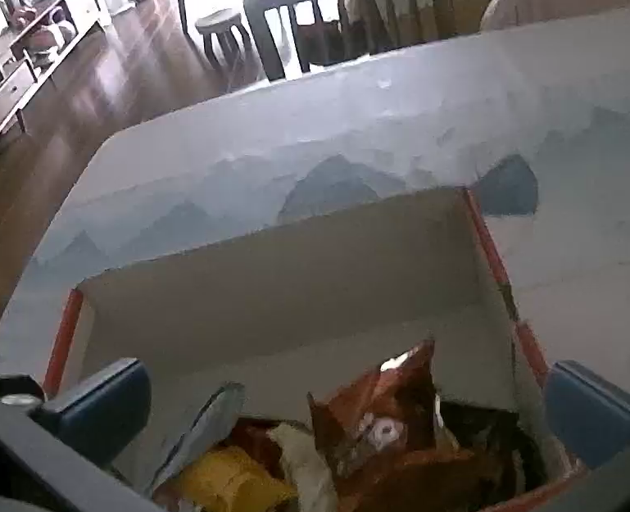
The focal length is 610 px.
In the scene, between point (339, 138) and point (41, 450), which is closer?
point (41, 450)

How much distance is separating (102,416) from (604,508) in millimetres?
85

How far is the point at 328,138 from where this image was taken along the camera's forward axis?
0.664 meters

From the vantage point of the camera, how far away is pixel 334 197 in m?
0.577

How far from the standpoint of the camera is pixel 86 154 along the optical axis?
2.711 metres

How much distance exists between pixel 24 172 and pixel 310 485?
2877 millimetres

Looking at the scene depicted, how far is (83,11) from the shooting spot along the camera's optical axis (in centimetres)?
390.7

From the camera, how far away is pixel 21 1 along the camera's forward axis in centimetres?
351.5

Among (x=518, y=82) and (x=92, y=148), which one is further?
(x=92, y=148)

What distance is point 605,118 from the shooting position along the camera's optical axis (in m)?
0.555

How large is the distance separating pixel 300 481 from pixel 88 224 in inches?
18.63

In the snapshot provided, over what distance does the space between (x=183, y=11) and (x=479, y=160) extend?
347.5cm

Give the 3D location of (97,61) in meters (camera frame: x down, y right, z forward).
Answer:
(-1.313, -1.502, 3.839)

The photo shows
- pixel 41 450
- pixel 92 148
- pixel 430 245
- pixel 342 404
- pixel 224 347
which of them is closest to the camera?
pixel 41 450

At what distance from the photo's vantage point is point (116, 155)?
0.794m

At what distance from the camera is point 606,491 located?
2.54 inches

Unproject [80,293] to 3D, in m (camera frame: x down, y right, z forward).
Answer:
(0.027, -0.160, 0.395)

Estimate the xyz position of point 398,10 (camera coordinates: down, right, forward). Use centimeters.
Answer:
(-90.7, 30.2, 210.9)

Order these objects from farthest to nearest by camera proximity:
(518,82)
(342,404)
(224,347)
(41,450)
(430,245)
(518,82), (224,347), (430,245), (342,404), (41,450)

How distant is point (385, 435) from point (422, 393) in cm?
3.7

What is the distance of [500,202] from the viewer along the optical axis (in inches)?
19.86

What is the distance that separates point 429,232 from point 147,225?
1.182ft
